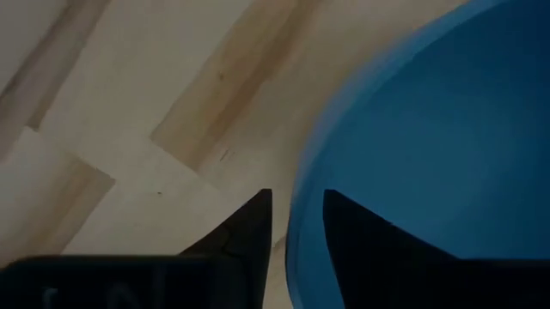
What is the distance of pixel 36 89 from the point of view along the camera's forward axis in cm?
12.0

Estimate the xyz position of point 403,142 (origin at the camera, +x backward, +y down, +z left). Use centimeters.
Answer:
(-13.5, -0.7, -6.2)

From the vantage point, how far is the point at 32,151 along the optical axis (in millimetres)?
129

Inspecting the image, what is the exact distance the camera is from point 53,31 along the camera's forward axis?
0.369 ft

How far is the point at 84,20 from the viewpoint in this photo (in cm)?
11.2

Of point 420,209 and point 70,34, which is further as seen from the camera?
point 420,209

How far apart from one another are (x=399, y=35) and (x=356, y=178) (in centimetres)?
7.0

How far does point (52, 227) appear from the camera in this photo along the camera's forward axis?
14.4cm

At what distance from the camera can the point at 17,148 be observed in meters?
0.128

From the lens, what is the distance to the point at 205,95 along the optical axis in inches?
5.05

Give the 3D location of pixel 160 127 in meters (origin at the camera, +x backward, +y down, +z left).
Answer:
(-0.131, -0.014, 0.055)

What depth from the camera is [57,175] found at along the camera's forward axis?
0.441ft

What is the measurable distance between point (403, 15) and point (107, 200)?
0.169 meters

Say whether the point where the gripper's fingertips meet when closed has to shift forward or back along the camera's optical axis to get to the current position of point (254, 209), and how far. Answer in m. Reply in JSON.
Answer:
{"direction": "back", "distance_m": 0.024}

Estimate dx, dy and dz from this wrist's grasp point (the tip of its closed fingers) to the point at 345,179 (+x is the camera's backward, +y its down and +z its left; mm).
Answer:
(-25, -8, -23)

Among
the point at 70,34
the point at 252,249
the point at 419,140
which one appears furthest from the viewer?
the point at 419,140

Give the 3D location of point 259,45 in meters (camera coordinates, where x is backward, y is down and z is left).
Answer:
(-0.123, -0.049, 0.008)

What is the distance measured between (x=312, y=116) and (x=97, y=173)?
4.31 inches

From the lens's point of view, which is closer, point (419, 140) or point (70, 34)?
point (70, 34)

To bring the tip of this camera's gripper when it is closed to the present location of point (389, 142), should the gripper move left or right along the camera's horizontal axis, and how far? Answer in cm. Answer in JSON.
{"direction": "right", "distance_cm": 4.4}

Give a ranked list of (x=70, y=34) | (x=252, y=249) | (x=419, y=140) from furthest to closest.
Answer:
(x=419, y=140) > (x=70, y=34) > (x=252, y=249)

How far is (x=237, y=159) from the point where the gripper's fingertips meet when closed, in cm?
4.7

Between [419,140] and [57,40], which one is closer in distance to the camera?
[57,40]

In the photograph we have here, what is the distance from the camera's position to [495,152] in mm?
144

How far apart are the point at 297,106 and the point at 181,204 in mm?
79

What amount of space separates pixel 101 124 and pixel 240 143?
6.4cm

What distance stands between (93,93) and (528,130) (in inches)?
8.34
